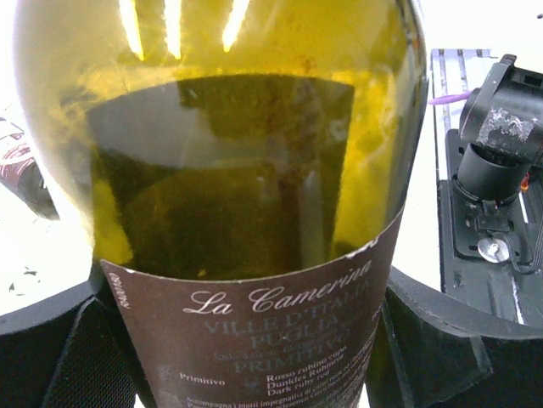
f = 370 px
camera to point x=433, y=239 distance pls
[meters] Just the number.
0.387
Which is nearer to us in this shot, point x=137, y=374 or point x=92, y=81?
point x=92, y=81
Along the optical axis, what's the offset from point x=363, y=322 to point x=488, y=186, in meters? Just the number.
0.303
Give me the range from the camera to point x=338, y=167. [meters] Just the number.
0.061
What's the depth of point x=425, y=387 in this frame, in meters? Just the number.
0.077
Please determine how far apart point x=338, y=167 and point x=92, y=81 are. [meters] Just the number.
0.040
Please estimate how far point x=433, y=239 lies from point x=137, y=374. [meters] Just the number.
0.358
